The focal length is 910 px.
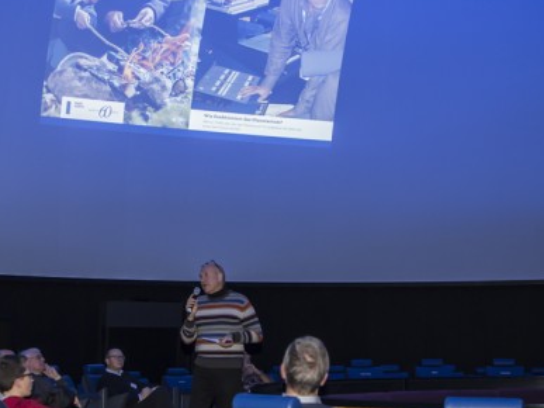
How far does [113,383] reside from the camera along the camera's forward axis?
9337 mm

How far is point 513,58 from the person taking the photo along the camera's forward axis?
12.5 meters

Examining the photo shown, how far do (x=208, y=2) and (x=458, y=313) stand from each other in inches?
261

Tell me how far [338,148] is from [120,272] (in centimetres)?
359

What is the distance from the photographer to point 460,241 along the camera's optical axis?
13.7 meters

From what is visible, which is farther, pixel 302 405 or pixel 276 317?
pixel 276 317

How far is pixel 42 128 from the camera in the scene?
1172cm

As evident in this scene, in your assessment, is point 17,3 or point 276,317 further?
point 276,317

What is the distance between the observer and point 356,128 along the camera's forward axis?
42.4 feet

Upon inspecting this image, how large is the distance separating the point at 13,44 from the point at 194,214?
3.56m

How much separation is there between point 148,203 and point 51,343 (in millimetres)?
2554

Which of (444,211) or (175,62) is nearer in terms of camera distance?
(175,62)

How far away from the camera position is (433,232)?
13711mm

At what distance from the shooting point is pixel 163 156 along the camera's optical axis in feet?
41.2

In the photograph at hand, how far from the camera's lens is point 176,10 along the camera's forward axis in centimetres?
1088

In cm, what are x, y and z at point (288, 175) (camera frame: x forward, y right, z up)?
(1306, 23, 41)

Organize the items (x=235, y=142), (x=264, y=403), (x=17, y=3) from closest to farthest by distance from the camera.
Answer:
(x=264, y=403), (x=17, y=3), (x=235, y=142)

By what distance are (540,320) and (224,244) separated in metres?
5.18

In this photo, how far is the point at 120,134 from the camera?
1228 centimetres

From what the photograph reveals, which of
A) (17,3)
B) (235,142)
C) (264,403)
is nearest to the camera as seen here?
(264,403)

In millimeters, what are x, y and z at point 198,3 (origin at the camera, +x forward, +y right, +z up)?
(10972, -881, 2386)

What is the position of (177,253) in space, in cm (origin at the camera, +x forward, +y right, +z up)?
(1320, -138, -73)

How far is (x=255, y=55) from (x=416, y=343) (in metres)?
5.92
